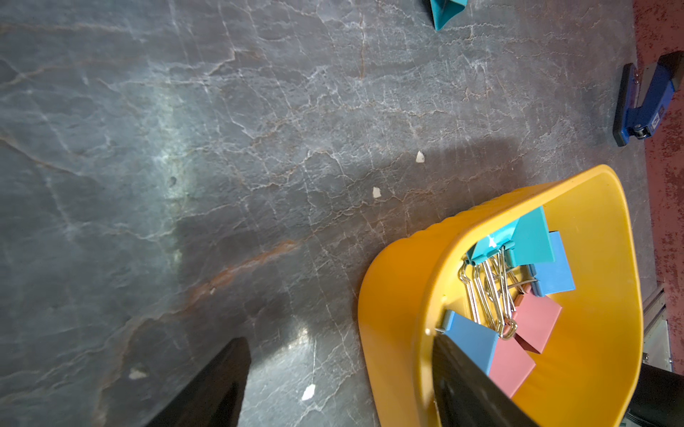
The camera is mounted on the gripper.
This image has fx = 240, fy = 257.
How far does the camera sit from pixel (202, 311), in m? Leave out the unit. 0.111
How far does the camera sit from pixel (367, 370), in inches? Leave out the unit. 5.8
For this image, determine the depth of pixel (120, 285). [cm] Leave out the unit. 9.7
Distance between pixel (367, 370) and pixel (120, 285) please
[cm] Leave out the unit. 13.3
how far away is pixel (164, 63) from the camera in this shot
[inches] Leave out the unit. 4.2
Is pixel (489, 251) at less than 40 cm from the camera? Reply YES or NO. YES
